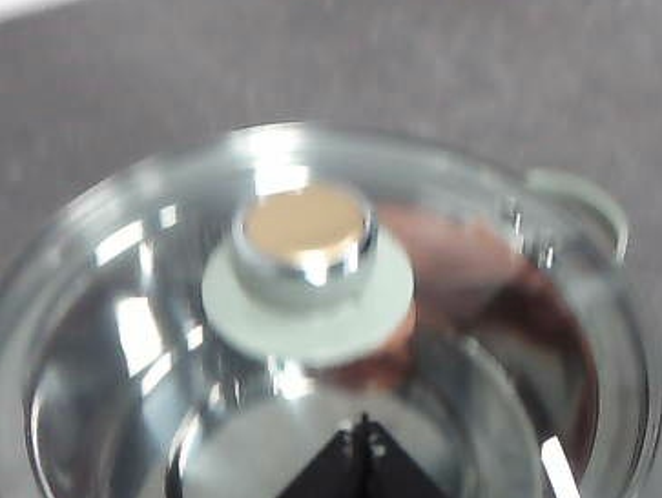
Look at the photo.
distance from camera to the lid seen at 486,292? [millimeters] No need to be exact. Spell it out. three hundred sixty-four millimetres
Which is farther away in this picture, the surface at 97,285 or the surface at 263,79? the surface at 263,79
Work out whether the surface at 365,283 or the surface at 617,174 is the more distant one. the surface at 617,174
